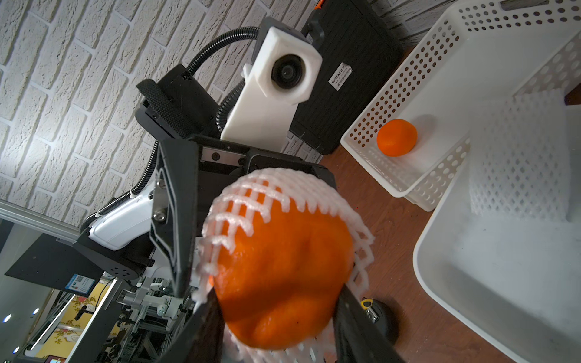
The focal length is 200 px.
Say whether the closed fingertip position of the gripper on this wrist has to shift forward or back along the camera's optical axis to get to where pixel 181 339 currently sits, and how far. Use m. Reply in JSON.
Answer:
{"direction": "back", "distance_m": 0.029}

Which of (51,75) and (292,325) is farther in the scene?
(51,75)

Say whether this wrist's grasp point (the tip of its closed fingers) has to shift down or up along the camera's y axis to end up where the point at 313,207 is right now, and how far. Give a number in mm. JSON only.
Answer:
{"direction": "up", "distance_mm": 39}

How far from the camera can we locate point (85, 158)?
618 millimetres

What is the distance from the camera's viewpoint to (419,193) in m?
0.316

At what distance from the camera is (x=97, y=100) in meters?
0.581

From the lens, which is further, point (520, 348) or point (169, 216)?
point (520, 348)

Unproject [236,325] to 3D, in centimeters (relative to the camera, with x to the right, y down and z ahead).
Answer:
(-1.7, 5.4, 8.0)

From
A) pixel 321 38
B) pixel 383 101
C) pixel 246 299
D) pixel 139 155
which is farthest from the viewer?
pixel 139 155

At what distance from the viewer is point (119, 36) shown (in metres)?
0.551

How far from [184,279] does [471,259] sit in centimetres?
35.4

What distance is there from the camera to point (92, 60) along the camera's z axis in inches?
21.77

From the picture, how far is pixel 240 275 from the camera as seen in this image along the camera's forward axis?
7.9 centimetres

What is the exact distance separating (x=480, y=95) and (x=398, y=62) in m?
0.293

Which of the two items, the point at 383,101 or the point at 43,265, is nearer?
the point at 383,101

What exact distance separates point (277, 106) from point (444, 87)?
46.5cm

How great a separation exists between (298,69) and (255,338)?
13.6 cm

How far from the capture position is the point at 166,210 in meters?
0.123

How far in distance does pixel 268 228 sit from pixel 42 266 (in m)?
0.992

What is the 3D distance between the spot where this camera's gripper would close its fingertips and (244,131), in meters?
0.107

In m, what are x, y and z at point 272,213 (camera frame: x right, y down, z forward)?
(-0.003, 0.014, 0.084)

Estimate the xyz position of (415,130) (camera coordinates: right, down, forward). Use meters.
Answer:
(0.273, -0.089, 0.410)

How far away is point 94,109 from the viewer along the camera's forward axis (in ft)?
1.923

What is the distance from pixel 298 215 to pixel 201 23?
70.3cm

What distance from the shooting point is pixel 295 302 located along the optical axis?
0.081 m

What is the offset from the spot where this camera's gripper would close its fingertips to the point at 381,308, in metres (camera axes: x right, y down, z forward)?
(0.155, 0.137, 0.219)

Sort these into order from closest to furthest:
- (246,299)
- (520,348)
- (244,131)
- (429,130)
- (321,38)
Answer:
(246,299)
(244,131)
(520,348)
(429,130)
(321,38)
